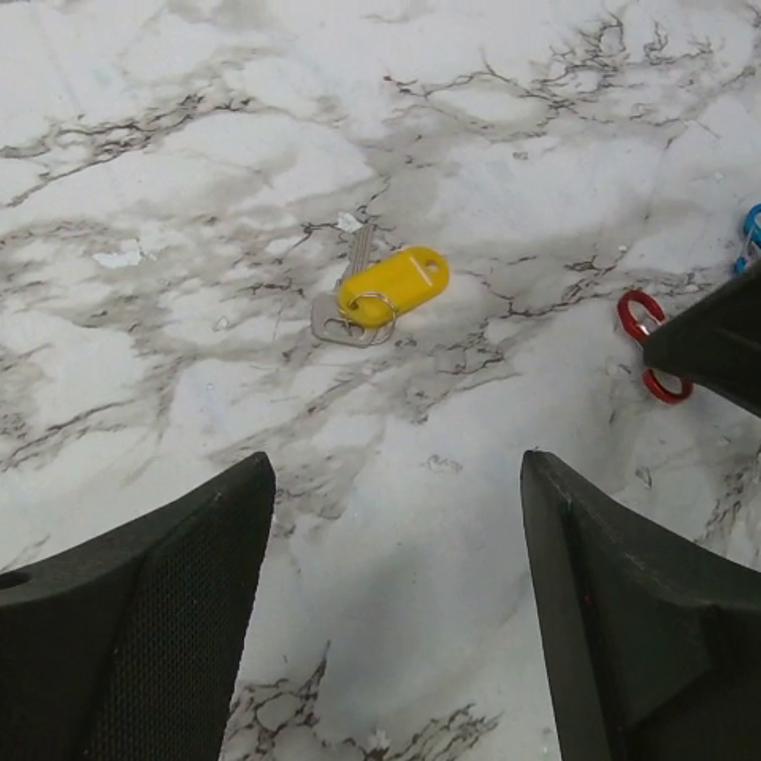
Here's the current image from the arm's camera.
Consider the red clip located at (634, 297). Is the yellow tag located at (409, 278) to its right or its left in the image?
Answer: left
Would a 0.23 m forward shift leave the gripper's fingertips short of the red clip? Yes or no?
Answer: No
